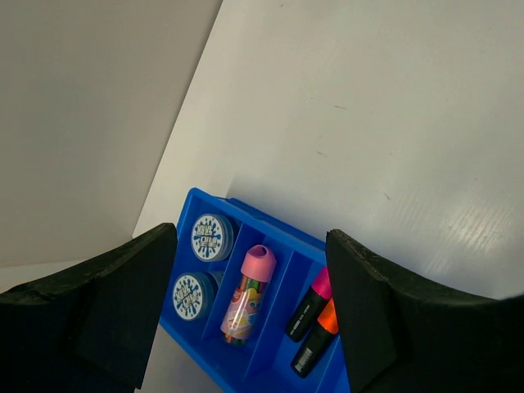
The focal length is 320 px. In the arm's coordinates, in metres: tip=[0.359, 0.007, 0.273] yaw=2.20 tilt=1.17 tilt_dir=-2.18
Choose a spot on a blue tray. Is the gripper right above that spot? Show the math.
Blue tray: pixel (255, 368)
Where the gripper would land: (401, 248)
Offset right in the image: about -0.164 m
Offset up in the image: about -0.143 m
Image right, in the arm's axes = (cos(yaw), sin(yaw)) = (cos(2.20), sin(2.20)) = (-0.589, 0.808)
Image up, in the arm's axes = (-sin(yaw), cos(yaw)) = (-0.808, -0.589)
Move = offset right * image right + offset up * image up = -0.164 * (-0.589, 0.808) + (-0.143) * (-0.808, -0.589) = (0.212, -0.048) m
Target = tip + move = (0.359, 0.007) + (0.212, -0.048) = (0.571, -0.041) m
Length of the move = sqrt(0.212^2 + (-0.048)^2) = 0.217 m
Lined up (within 0.02 m)? 0.217 >= 0.02, so no
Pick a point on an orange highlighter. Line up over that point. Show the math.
Orange highlighter: pixel (324, 331)
Where the gripper would land: (401, 248)
Offset right in the image: about -0.085 m
Offset up in the image: about -0.094 m
Image right, in the arm's axes = (cos(yaw), sin(yaw)) = (cos(2.20), sin(2.20)) = (-0.589, 0.808)
Image up, in the arm's axes = (-sin(yaw), cos(yaw)) = (-0.808, -0.589)
Move = offset right * image right + offset up * image up = -0.085 * (-0.589, 0.808) + (-0.094) * (-0.808, -0.589) = (0.126, -0.013) m
Target = tip + move = (0.359, 0.007) + (0.126, -0.013) = (0.485, -0.006) m
Length of the move = sqrt(0.126^2 + (-0.013)^2) = 0.127 m
Lined up before the move (within 0.02 m)? 0.127 >= 0.02, so no
